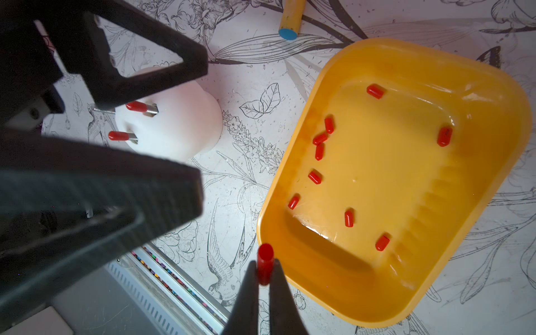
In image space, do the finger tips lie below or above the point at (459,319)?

Above

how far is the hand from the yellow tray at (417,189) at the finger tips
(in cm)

Roughly 21.7 centimeters

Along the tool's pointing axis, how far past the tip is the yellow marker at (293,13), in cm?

Roughly 22.4 centimeters

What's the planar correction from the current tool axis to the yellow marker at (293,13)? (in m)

Right 0.035 meters, up 0.139 meters

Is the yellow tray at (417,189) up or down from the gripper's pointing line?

Down

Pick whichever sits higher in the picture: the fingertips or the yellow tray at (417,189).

The yellow tray at (417,189)

